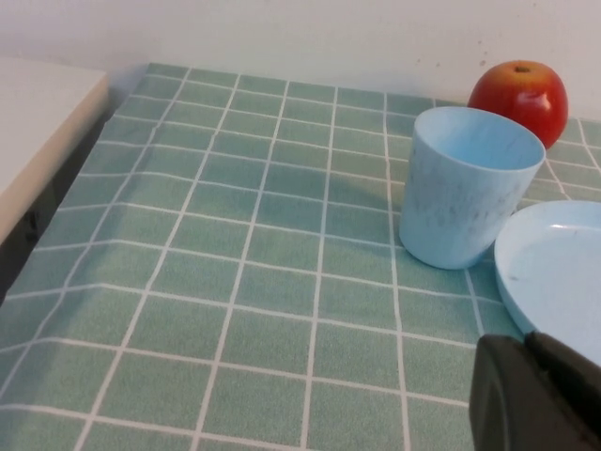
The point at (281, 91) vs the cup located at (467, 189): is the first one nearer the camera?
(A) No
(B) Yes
A
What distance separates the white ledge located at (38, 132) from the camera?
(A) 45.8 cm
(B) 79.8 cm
A
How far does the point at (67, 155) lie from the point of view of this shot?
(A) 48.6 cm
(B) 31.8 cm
A
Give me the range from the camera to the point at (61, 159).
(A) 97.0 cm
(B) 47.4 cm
B
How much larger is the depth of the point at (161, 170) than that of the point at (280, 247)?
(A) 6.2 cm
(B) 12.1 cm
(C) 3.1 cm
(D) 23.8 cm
A
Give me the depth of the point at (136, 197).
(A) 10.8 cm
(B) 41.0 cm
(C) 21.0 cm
B
